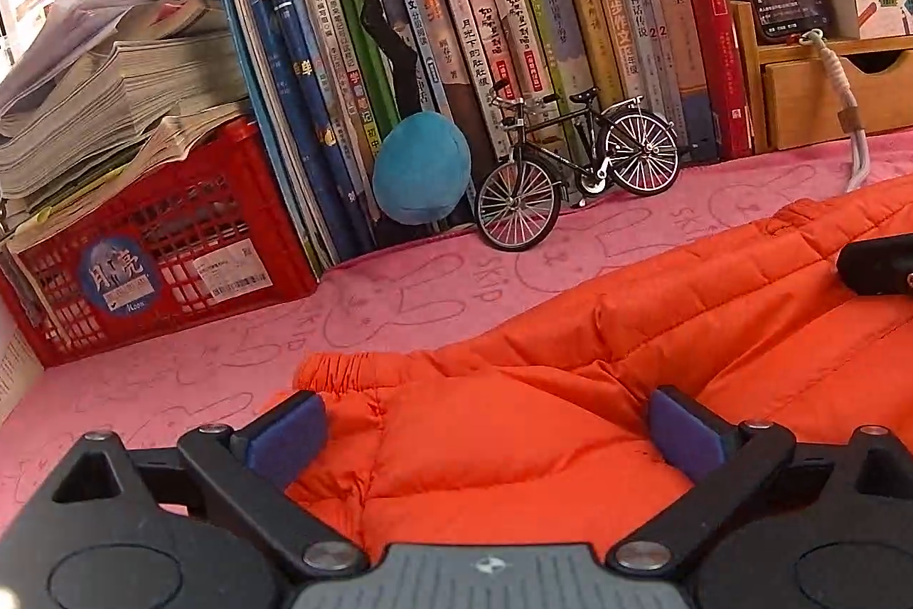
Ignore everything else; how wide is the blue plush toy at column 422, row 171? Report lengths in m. 0.065 m or so.
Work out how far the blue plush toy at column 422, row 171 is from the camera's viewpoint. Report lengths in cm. I'd say 34.3 cm.
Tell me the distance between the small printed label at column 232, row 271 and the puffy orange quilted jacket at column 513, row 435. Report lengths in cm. Somewhere around 33.2 cm.
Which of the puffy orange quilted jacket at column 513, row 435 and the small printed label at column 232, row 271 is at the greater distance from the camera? The small printed label is deeper.
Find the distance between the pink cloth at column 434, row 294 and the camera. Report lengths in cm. Somewhere near 34.0 cm.
